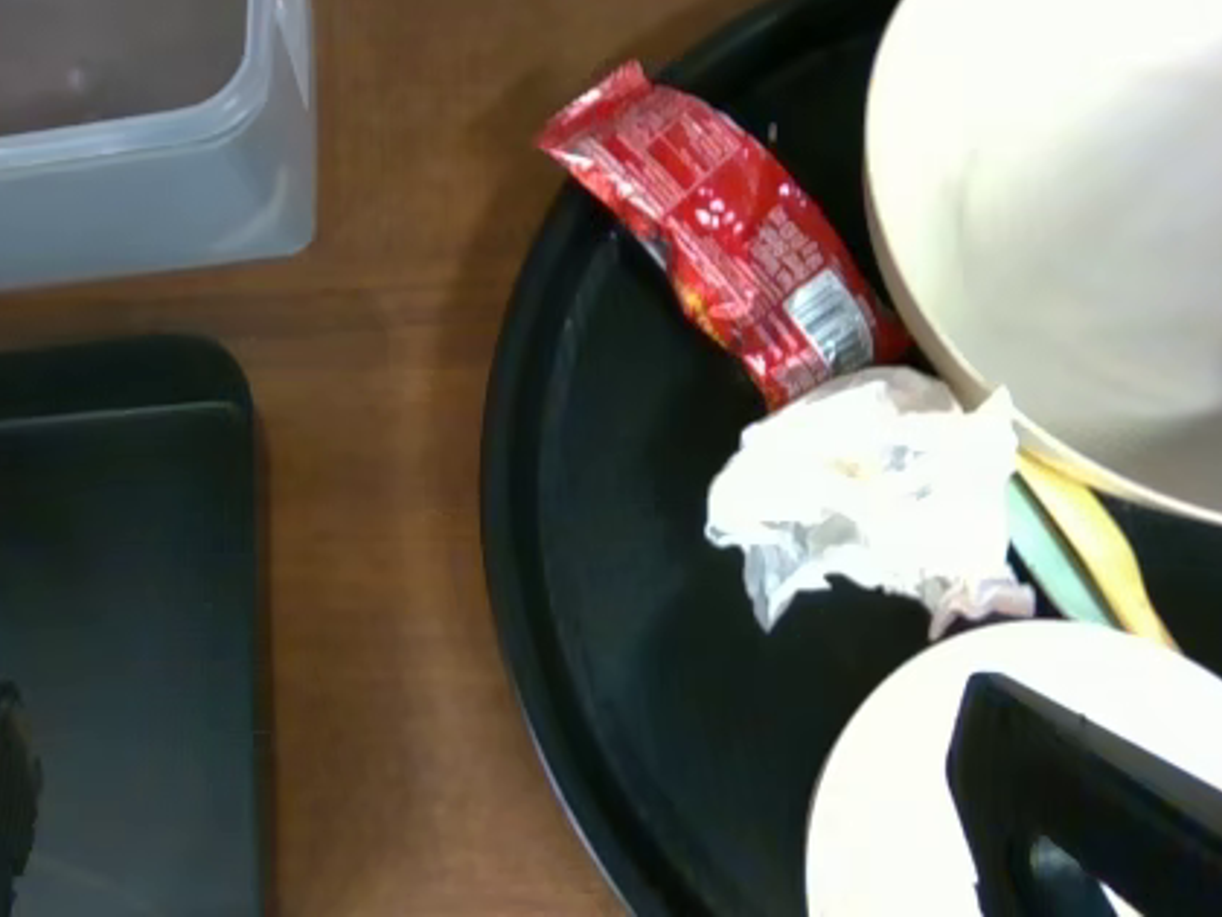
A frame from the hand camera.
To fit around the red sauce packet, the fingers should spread 4 centimeters.
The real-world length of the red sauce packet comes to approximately 11 centimeters.
